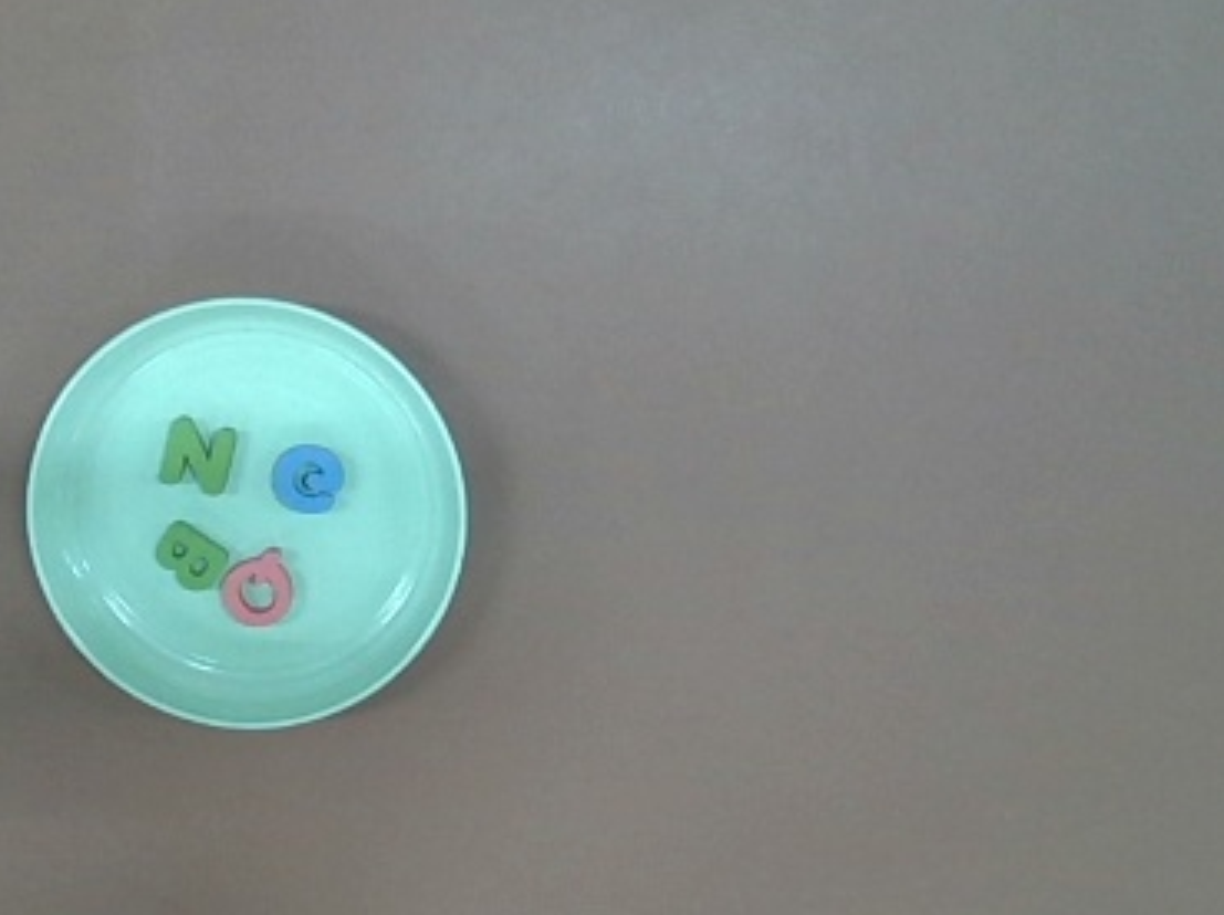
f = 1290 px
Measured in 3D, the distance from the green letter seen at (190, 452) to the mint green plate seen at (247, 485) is 1.2 in.
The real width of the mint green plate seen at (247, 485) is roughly 7.8 in.
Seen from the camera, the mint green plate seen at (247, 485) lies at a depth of 23.5 in.
